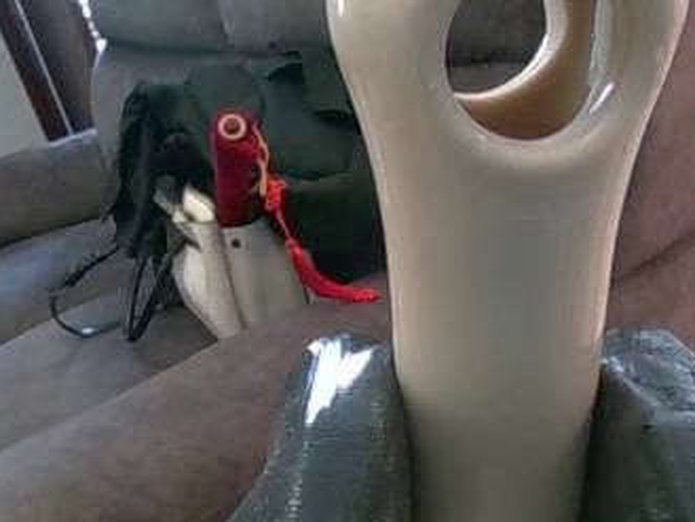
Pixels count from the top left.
camera-to-broom handle at pixel (493, 381) distance: 76 millimetres
range to the point at (685, 269): 915 millimetres
the point at (212, 288) depth from viewpoint: 962 millimetres
distance camera to the point at (404, 290): 79 millimetres
